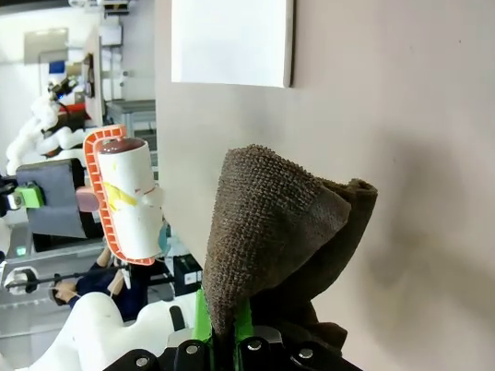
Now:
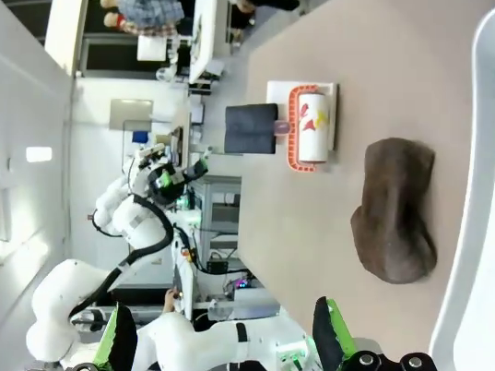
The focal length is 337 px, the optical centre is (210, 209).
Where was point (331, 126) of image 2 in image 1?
[285, 52]
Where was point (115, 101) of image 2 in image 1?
[29, 35]
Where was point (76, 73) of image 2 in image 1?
out of view
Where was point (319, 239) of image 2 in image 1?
hidden
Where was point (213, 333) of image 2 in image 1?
[143, 327]
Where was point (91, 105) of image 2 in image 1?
[4, 43]
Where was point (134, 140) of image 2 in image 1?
[50, 71]
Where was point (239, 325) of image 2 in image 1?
[174, 309]
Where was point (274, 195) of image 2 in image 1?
[197, 146]
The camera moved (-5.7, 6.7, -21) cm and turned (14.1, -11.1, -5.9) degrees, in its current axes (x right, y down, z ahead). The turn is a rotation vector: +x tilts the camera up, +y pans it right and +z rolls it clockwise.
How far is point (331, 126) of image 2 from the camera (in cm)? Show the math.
Same point in image 1: (285, 52)
Lens distortion: too large to triangulate
Estimated depth ≈ 48.7 cm
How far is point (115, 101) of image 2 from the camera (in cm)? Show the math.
Same point in image 1: (29, 35)
Lens distortion: too large to triangulate
Estimated depth ≈ 544.4 cm
